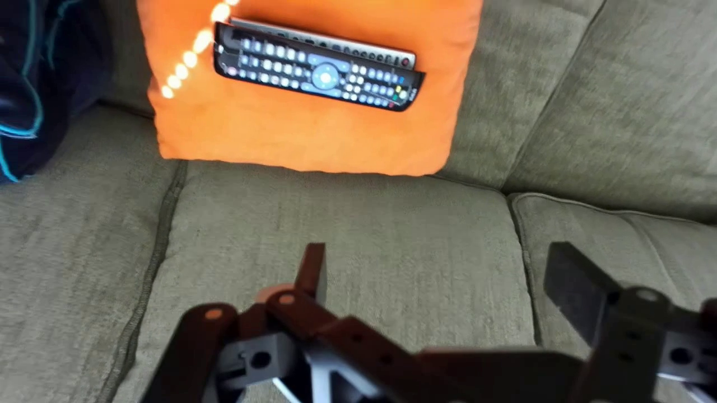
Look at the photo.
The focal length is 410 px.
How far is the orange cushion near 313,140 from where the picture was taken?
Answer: Roughly 479 mm
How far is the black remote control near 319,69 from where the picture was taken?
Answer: Roughly 389 mm
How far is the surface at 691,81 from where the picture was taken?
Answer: Roughly 686 mm
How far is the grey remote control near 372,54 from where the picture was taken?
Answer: Roughly 416 mm
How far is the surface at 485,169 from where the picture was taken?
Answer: Roughly 763 mm
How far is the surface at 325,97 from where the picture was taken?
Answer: Roughly 414 mm
